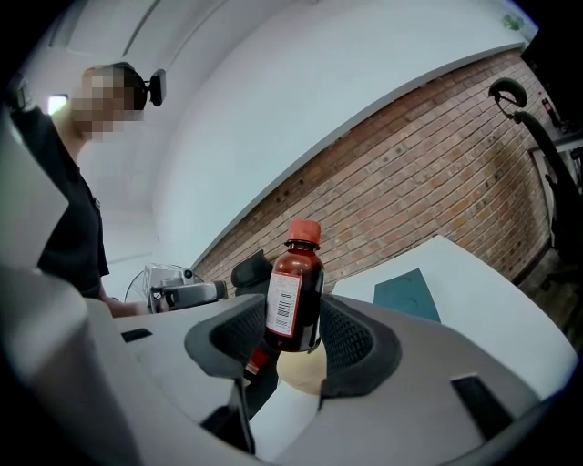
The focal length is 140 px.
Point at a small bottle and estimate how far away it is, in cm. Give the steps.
Location: (296, 274)
Edge pixels: (270, 283), (323, 287)
Span in pixels = √((323 − 270)² + (287 − 283)²) = 53 px
Real span ≈ 3.8 cm
Distance = focal length × real span ÷ span in pixels = 140 × 3.8 ÷ 53 = 10.0 cm
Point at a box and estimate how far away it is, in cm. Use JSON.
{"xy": [407, 296], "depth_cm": 26.9}
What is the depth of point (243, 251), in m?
1.144
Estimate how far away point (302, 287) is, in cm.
9.0
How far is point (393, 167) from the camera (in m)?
0.585
